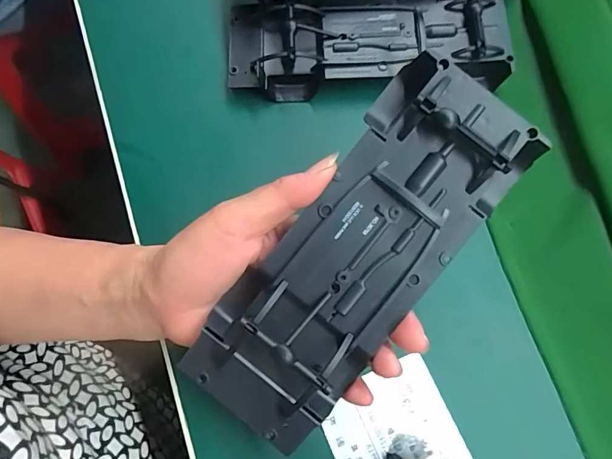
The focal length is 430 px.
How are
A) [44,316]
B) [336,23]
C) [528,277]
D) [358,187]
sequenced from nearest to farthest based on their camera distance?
[358,187]
[44,316]
[528,277]
[336,23]

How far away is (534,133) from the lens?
0.201m

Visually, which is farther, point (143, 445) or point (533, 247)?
point (143, 445)

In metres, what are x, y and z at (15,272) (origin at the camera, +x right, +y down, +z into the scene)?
(-0.172, 0.026, 0.252)

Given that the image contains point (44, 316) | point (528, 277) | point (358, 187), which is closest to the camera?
point (358, 187)

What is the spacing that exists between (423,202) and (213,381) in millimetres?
134

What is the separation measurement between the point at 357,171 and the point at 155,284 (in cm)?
11.3

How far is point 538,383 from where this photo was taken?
256mm

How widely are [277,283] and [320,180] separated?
0.171ft

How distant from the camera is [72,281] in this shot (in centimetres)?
23.9

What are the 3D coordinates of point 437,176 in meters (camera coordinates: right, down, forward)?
(0.061, -0.025, 0.202)

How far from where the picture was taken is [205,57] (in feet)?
1.860

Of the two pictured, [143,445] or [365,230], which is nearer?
[365,230]

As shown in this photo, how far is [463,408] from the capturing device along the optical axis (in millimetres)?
258

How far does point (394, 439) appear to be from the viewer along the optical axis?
0.252 metres

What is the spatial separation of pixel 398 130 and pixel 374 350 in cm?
10.4

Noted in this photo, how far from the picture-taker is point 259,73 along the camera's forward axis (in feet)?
0.988

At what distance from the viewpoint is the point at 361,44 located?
0.996 feet

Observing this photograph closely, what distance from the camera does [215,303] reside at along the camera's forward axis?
223mm

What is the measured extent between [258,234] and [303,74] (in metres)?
0.149

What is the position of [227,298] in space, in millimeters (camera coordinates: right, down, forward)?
(-41, 36, 225)

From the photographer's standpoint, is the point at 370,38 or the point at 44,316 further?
the point at 370,38

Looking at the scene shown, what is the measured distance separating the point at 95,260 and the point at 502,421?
0.246 m
